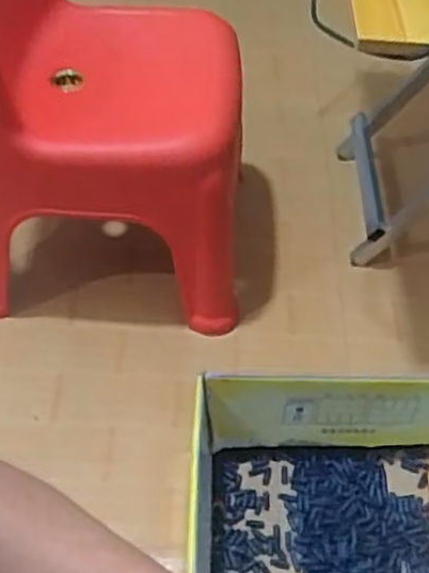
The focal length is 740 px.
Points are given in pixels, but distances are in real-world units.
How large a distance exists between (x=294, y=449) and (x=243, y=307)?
0.262m

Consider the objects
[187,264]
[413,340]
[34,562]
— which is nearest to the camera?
[34,562]

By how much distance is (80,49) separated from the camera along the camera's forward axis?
105.6cm

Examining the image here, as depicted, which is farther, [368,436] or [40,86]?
[40,86]

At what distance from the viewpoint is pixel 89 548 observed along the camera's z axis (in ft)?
1.074

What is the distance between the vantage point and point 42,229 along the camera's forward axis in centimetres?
128.6

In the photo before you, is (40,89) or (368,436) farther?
(40,89)

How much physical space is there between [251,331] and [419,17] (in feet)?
1.621

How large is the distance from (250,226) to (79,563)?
3.060 ft

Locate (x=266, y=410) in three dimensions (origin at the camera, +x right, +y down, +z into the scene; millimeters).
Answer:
(64, 153, 909)

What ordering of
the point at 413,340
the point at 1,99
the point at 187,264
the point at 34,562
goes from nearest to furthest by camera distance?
the point at 34,562 < the point at 1,99 < the point at 187,264 < the point at 413,340

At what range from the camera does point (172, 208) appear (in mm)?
953

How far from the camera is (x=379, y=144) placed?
1.478m

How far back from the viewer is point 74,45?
1.045 m

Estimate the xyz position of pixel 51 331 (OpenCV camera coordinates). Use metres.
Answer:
(-0.245, 0.068, 1.118)

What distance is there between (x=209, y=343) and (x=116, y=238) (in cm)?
28.4

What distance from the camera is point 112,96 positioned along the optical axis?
1090 millimetres

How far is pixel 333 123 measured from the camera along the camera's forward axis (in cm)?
150.5

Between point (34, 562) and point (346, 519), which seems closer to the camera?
point (34, 562)

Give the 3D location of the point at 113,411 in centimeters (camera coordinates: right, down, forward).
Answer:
(-14.7, 18.3, 107.6)

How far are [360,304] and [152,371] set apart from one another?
1.108 ft

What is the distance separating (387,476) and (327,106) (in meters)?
0.830

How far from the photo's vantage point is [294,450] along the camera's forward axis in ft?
3.211
